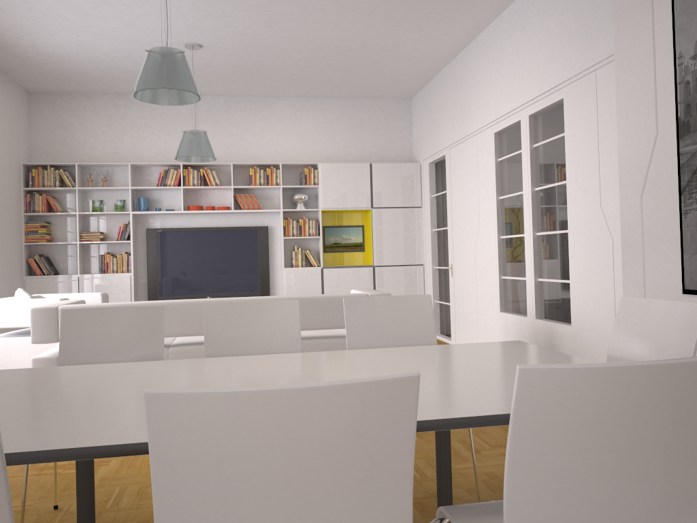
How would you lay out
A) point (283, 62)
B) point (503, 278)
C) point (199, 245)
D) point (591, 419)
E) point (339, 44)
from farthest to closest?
point (199, 245) → point (283, 62) → point (339, 44) → point (503, 278) → point (591, 419)

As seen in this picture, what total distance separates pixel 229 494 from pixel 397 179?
7.79 metres

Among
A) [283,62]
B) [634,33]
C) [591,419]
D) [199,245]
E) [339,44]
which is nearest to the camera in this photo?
[591,419]

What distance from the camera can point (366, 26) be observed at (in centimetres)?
620

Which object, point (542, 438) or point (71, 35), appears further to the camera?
point (71, 35)

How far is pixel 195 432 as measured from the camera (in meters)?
1.01

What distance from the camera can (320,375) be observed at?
83.7 inches

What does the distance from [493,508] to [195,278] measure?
23.8 ft

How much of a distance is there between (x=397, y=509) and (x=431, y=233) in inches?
288

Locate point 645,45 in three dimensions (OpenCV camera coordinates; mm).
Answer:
(1788, -1225, 3632)

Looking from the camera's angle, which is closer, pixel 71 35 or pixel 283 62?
pixel 71 35

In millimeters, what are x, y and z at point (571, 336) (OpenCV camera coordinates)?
(1791, 700, 4848)

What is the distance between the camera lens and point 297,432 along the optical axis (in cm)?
103

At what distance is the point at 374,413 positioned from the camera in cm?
106

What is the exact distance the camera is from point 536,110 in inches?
210

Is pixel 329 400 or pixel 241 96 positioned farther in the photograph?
pixel 241 96

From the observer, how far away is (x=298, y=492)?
1069 millimetres

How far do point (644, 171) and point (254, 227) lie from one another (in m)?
5.76

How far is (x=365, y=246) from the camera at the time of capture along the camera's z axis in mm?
8863

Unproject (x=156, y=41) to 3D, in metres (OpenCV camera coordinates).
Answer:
(-2.05, -2.21, 6.45)

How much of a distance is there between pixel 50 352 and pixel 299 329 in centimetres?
244

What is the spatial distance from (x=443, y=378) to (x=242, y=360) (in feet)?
2.95

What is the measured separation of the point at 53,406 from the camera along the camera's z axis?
5.80ft
